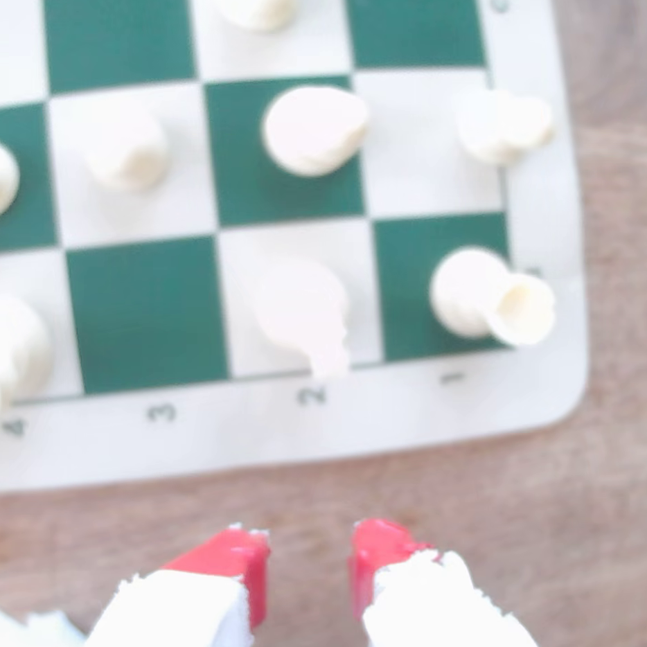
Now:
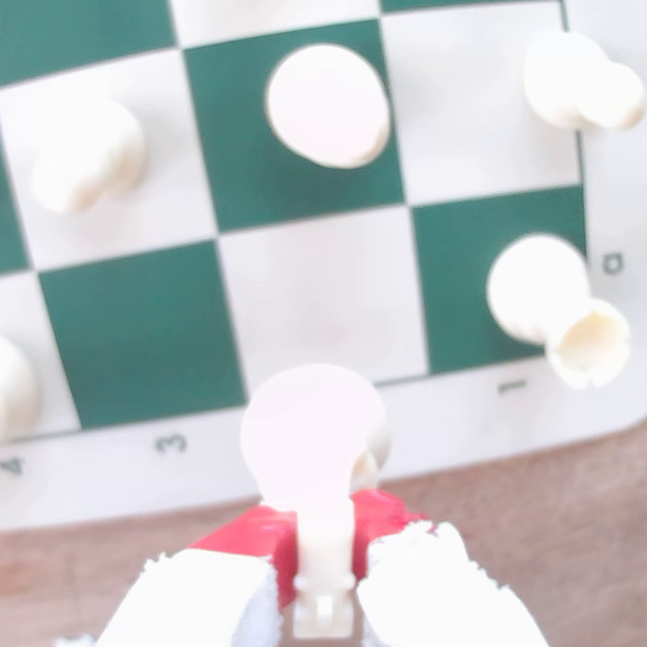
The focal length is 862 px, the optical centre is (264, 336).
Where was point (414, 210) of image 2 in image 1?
[374, 222]
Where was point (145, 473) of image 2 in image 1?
[136, 440]
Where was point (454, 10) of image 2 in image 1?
[412, 66]
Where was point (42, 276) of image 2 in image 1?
[68, 253]
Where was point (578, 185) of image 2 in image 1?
[502, 211]
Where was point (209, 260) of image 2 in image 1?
[209, 251]
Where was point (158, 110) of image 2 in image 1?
[179, 127]
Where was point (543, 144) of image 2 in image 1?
[475, 176]
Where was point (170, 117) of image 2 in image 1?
[188, 133]
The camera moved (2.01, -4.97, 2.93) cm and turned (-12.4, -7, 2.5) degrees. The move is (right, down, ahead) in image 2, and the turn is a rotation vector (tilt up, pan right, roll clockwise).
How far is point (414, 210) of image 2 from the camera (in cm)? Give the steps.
Same point in image 1: (374, 222)
Lens distortion: small
Without the rotation = (374, 222) rotated by (12.4, 7, -2.5) degrees = (483, 10)
Parallax in y = 10 - 210 = -200 px
Pixels from centre = 10 - 336 = -326 px
Depth = (focal length · move down - pixels from centre · move ahead) / parallax = (862 · (-4.97) - (-326) · 2.93) / (-200) = (-4284.14 - (-955.18)) / (-200) = -3328.96 / (-200) = 16.6 cm
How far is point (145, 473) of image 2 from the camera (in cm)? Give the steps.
Same point in image 1: (136, 440)
Lens distortion: small
Without the rotation = (136, 440) rotated by (12.4, 7, -2.5) degrees = (243, 256)
Parallax in y = 256 - 473 = -217 px
Pixels from centre = 256 - 336 = -80 px
Depth = (focal length · move down - pixels from centre · move ahead) / parallax = (862 · (-4.97) - (-80) · 2.93) / (-217) = (-4284.14 - (-234.4)) / (-217) = -4049.74 / (-217) = 18.7 cm
